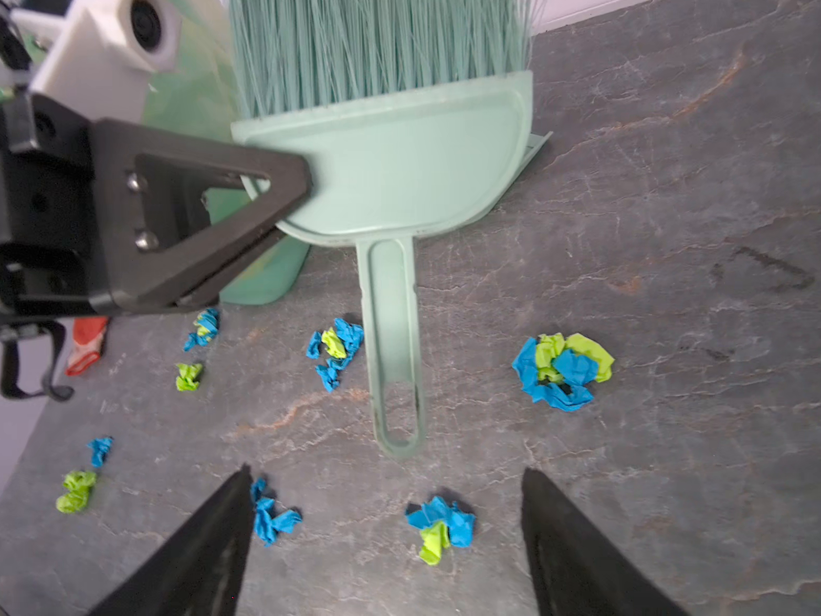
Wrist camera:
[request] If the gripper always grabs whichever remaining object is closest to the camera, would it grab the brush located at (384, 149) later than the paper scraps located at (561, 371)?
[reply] no
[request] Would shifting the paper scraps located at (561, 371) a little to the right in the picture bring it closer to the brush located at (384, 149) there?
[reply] no
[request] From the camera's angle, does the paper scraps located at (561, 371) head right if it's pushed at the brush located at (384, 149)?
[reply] no
